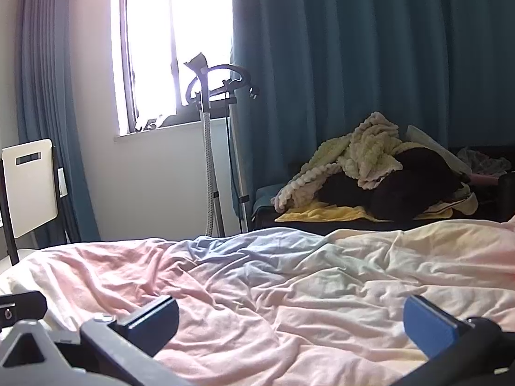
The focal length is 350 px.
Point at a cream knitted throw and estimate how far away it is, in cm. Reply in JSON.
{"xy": [367, 152], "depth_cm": 131.3}
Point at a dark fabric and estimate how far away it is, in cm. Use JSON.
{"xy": [42, 62], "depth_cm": 149.9}
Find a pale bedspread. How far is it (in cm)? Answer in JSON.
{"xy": [281, 309], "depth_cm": 47.3}
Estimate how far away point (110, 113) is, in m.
1.71
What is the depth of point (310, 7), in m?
1.42
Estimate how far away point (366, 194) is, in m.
1.27
